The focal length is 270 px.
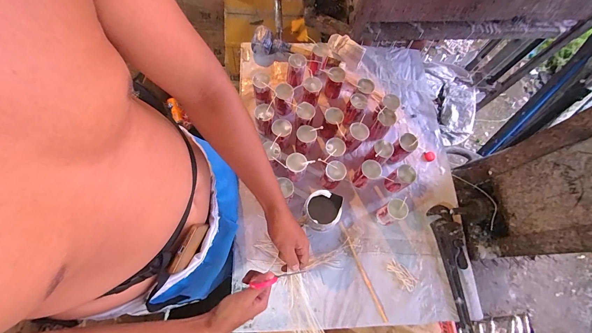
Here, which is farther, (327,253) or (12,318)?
(327,253)

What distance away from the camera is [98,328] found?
15.05 inches

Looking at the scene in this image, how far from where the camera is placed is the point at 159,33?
11.56 inches

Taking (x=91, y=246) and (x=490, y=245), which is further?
(x=490, y=245)

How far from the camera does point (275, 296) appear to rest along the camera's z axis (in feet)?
2.140

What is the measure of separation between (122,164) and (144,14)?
154mm

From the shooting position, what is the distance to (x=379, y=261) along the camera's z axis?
2.263 feet

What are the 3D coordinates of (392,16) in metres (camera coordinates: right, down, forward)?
(0.292, -0.453, 0.827)

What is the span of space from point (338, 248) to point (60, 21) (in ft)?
2.127

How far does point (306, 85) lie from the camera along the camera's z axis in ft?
2.420

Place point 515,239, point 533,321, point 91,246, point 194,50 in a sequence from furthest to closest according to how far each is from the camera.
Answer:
point 533,321
point 515,239
point 194,50
point 91,246

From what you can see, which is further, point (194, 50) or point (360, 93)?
point (360, 93)

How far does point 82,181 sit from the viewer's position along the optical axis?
24.9 centimetres

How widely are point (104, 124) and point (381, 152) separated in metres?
0.590

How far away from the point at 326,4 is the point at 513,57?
94.7cm

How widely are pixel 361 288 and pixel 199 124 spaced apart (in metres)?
0.526

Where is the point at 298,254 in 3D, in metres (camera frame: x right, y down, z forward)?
(0.006, 0.167, 0.520)

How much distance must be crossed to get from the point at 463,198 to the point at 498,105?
127.0 cm

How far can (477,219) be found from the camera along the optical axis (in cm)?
71.6

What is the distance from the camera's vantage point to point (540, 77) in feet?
6.265

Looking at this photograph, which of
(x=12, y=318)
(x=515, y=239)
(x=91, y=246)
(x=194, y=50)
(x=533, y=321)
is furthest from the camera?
(x=533, y=321)

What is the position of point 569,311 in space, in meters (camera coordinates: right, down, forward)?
(1.300, 0.688, 1.303)

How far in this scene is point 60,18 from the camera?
0.198m
